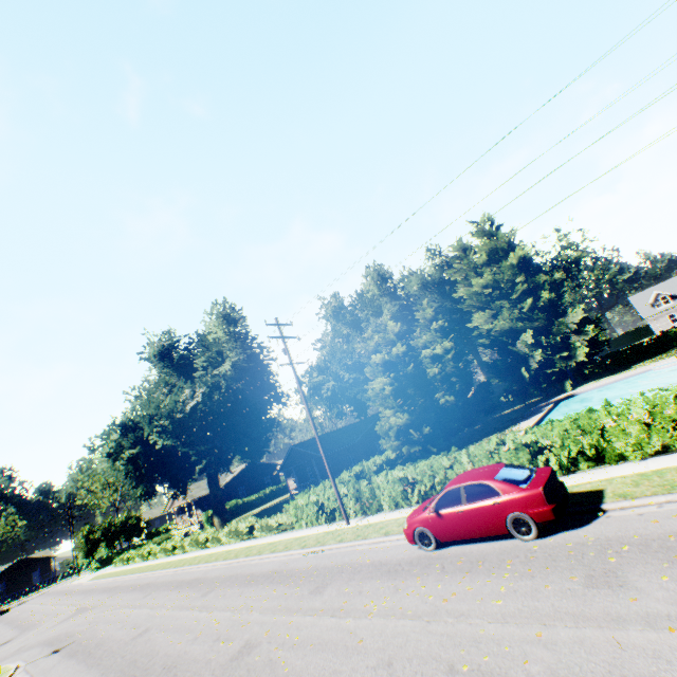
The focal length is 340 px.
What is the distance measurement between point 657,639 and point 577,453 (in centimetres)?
873

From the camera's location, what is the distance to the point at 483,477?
9461 mm

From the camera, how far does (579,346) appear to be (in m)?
38.2

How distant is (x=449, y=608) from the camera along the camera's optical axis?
7016 mm

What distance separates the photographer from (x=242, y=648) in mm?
8844

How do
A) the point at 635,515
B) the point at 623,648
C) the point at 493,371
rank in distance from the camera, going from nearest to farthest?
the point at 623,648
the point at 635,515
the point at 493,371

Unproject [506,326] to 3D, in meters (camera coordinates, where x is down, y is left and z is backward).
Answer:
(-1.51, -20.88, -42.16)

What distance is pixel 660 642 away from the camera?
14.6 ft

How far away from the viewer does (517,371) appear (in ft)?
134

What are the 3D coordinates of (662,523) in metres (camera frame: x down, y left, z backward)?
(3.83, -6.73, -7.02)

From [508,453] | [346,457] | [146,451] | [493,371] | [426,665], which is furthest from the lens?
[493,371]

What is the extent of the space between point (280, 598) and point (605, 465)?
1157 centimetres

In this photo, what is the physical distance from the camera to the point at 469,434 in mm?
35500

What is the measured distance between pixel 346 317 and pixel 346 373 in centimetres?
886

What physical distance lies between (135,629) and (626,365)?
5141 cm

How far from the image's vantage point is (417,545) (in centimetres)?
1114

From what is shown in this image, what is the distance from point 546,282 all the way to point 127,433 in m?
49.6

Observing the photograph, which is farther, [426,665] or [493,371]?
[493,371]

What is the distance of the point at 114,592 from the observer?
1008 inches

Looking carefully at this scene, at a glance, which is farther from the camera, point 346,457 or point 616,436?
point 346,457

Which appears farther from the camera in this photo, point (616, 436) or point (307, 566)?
point (307, 566)

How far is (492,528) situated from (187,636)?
10.5 metres

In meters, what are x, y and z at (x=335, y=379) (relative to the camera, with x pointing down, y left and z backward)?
(6.34, 0.41, -52.72)
